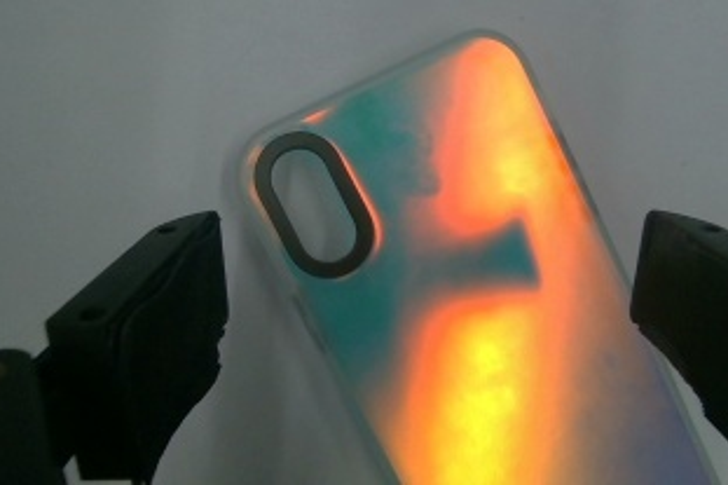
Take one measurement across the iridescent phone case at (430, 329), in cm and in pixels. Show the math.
True size ≈ 8.5 cm
Endpoints: (324, 378), (612, 248)
Apparent size = √((612 - 324)² + (378 - 248)²) = 316 px
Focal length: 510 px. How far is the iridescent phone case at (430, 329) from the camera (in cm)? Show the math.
Depth = focal length × true size / apparent size = 510 × 8.5 / 316 = 13.7 cm
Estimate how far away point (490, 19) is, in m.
0.13
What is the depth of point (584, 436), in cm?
13.9
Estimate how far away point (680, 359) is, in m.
0.08
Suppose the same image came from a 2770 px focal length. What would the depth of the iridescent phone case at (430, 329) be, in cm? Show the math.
Depth = focal length × true size / apparent size = 2770 × 8.5 / 316 = 74.5 cm
